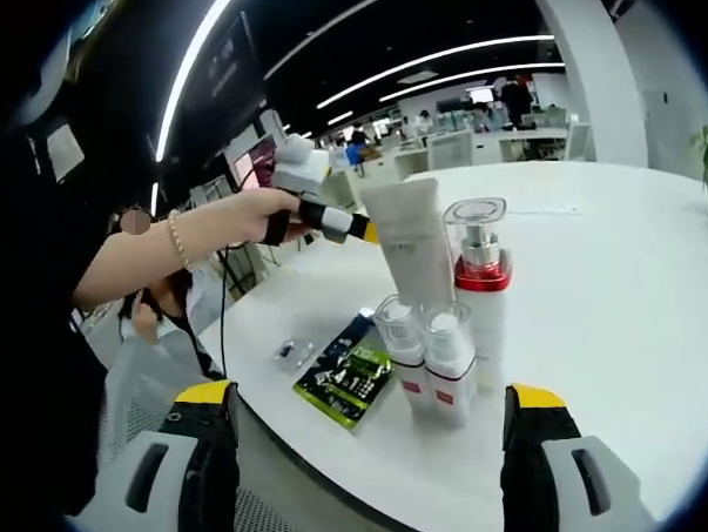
the dark packet at <345, 385> camera distance (millimetres):
251
real distance the dark packet at <345, 385> to the spot at pixel <330, 254> (millimetres):
412
the spot at pixel <294, 344> observed depth (millimetres):
358
the white tube at <410, 242> z-depth (millimetres):
169
